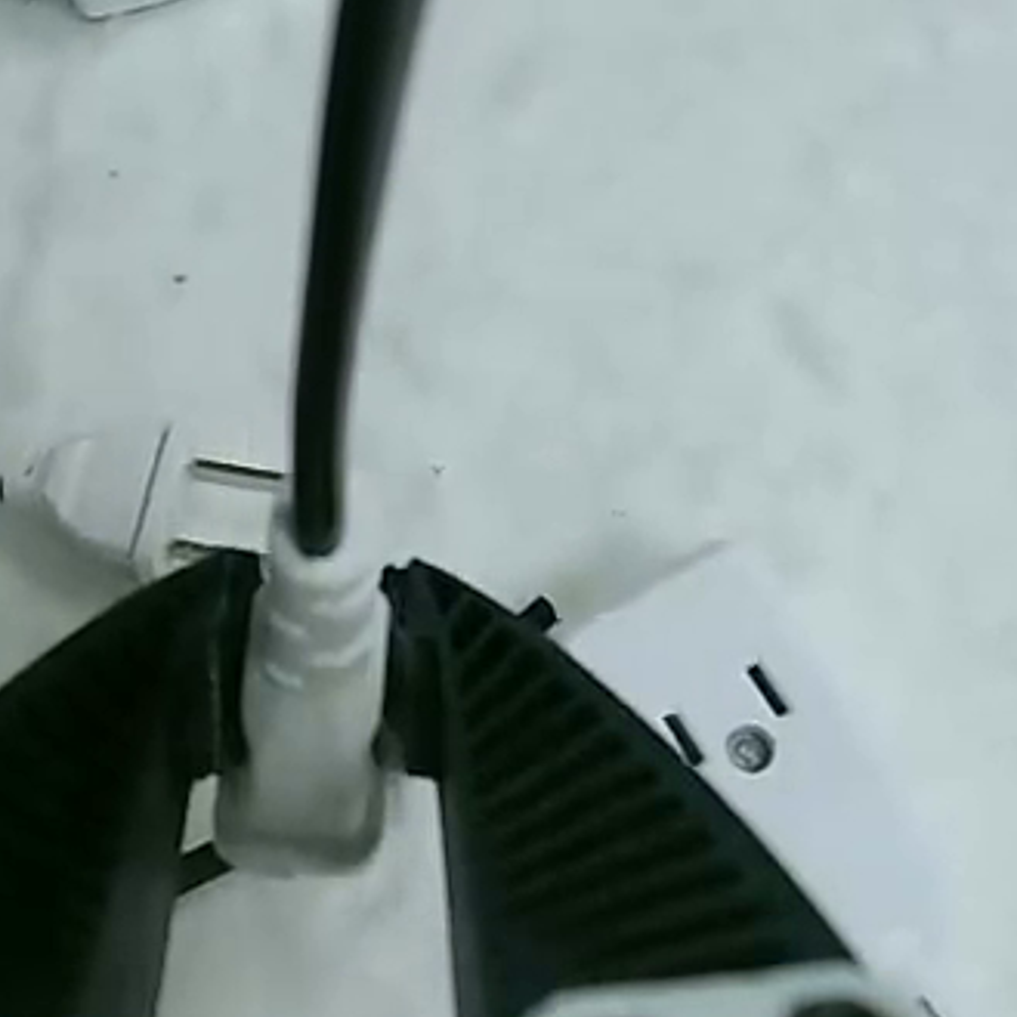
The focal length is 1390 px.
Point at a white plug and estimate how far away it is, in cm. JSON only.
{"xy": [304, 715], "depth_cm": 12.6}
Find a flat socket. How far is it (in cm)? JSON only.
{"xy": [761, 746], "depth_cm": 16.8}
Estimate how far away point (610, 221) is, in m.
0.23
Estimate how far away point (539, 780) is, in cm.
10.5
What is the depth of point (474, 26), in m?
0.25
